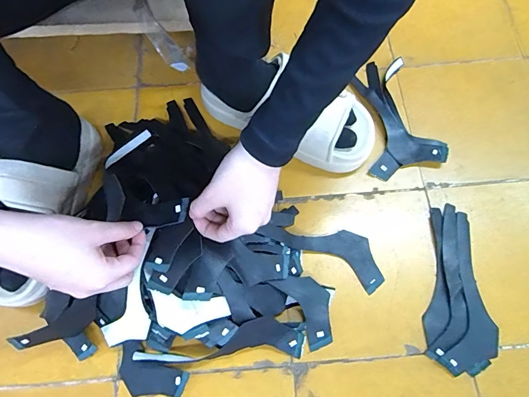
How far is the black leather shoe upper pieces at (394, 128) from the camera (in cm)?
52.1
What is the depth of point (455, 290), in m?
0.437
